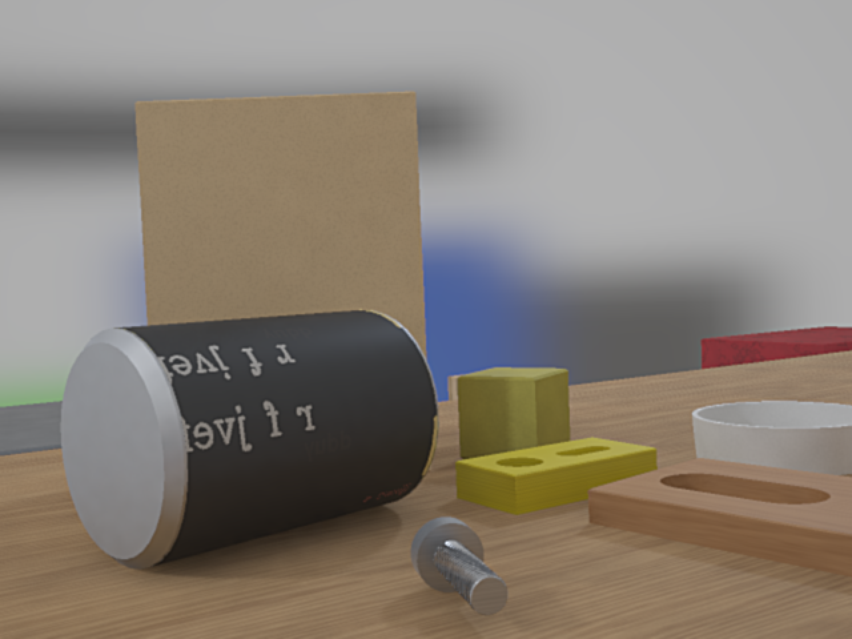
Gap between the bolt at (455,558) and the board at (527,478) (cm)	7.2
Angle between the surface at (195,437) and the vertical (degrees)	8
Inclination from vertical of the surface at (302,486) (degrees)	24
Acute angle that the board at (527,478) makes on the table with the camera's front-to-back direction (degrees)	56
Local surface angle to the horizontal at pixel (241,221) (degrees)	90
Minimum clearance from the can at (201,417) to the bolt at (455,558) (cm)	5.0
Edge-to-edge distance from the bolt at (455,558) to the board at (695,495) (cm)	6.8
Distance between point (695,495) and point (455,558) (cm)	10.2
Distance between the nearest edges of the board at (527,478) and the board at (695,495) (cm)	1.6
